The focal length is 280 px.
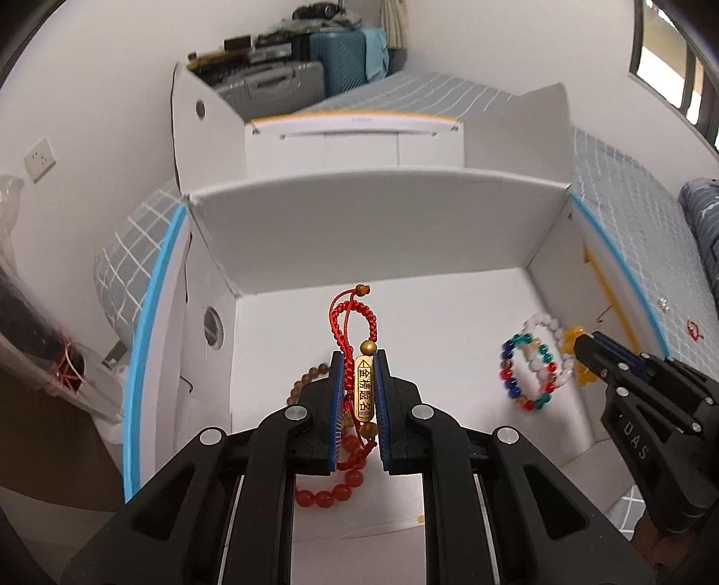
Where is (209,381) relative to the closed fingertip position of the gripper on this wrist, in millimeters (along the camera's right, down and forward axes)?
(-104, 26, 38)

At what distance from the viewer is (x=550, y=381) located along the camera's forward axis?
19.5 cm

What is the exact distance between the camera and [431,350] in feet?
0.746

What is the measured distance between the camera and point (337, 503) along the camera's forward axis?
15.6 cm

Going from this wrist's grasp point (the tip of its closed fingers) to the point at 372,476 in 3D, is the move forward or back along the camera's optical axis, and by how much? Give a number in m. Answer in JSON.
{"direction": "forward", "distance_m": 0.038}

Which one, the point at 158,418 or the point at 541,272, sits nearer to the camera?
the point at 158,418

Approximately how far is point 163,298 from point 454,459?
149mm

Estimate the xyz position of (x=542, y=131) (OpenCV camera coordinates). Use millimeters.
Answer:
(202, -180, 212)

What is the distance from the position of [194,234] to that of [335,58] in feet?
2.949

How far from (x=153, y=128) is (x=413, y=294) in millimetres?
864

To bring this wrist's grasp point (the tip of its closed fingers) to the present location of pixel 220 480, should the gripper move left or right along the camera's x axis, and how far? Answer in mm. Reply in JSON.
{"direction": "left", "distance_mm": 35}

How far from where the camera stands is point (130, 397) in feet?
0.274

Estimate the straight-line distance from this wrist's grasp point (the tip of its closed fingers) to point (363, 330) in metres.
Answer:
0.106

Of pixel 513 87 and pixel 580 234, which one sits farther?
pixel 513 87

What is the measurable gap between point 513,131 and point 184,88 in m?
0.357

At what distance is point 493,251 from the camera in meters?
0.255

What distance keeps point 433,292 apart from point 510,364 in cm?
10.2

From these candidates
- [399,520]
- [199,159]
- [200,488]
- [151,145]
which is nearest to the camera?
[200,488]

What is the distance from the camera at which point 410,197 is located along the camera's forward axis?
0.193 meters

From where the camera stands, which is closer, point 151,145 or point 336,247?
point 336,247

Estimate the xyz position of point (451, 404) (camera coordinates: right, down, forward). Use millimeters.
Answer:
(75, 87, 200)

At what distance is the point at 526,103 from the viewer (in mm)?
221

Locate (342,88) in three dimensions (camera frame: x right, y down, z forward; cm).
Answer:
(-5.3, -72.4, 76.8)

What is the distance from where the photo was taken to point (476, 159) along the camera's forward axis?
14.14 inches

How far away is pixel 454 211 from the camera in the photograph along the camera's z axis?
208 mm

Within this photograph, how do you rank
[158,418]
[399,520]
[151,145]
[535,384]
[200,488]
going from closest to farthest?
[200,488], [158,418], [399,520], [535,384], [151,145]

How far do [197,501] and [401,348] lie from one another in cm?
20.2
